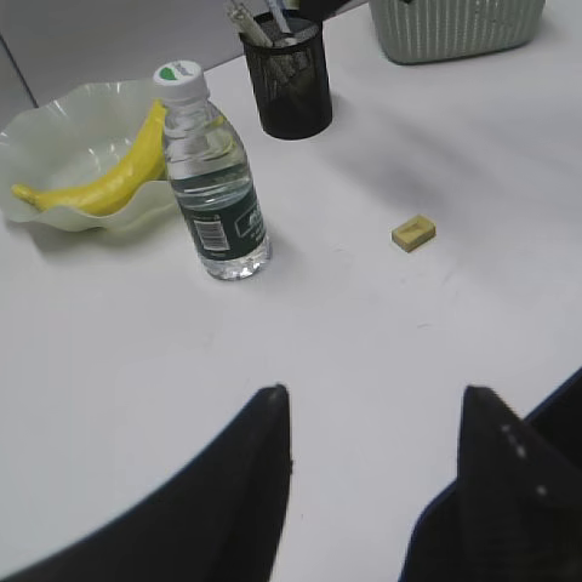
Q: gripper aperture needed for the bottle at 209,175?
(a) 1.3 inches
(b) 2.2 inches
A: (b)
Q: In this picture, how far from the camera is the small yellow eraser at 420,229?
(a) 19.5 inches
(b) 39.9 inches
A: (a)
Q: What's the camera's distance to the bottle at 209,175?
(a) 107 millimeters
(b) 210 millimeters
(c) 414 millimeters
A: (c)
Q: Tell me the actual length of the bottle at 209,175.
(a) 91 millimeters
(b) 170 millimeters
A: (b)
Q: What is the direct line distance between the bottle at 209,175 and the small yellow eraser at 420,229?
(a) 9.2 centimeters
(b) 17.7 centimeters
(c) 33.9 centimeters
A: (b)
